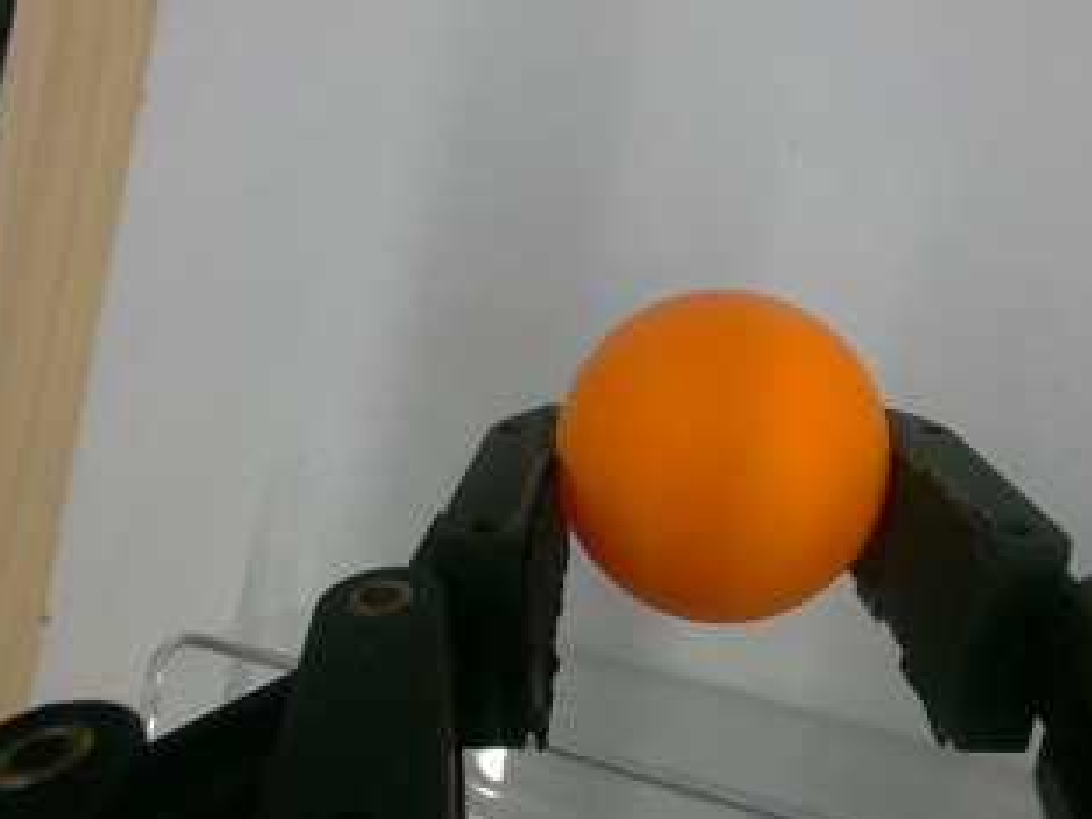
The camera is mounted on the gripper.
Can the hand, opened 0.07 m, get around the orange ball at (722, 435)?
yes
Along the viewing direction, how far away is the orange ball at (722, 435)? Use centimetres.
About 7.3 cm.
